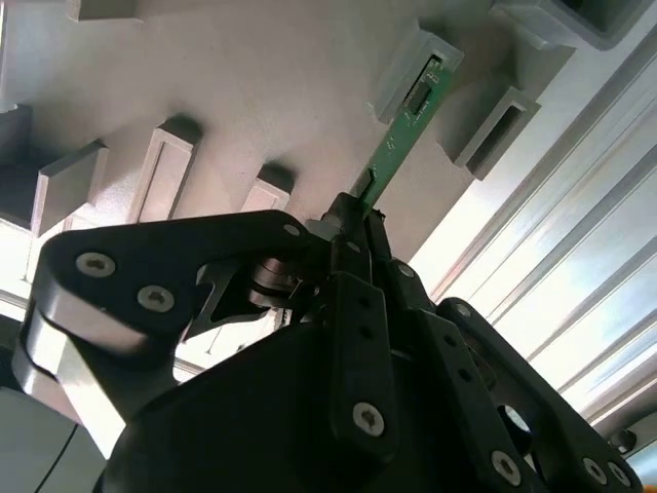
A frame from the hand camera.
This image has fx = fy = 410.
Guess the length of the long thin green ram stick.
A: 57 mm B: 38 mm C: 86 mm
A

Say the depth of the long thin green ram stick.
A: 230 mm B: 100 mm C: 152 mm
C

